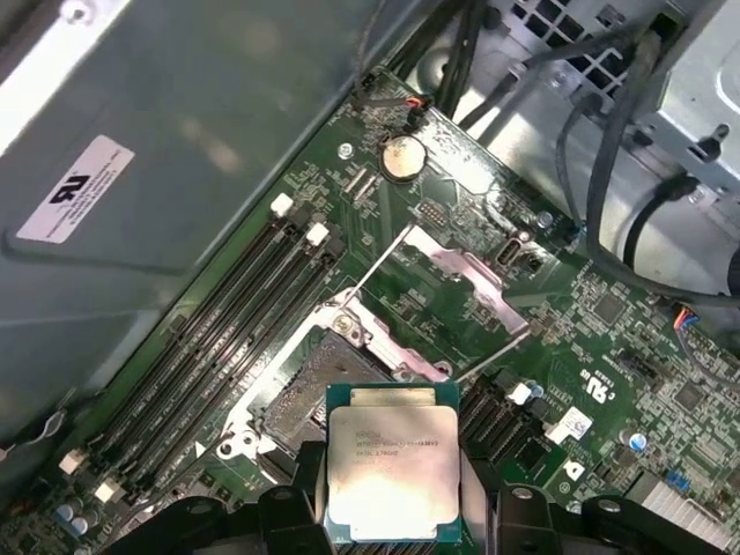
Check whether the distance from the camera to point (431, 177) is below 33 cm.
yes
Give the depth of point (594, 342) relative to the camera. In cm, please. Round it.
I'd estimate 22 cm.
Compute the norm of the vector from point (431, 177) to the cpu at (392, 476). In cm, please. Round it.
It comes to 14 cm.
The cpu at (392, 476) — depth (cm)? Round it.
Close to 15 cm.
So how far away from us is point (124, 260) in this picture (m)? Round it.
About 0.15 m.
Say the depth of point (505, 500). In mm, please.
Roughly 107 mm from the viewpoint.
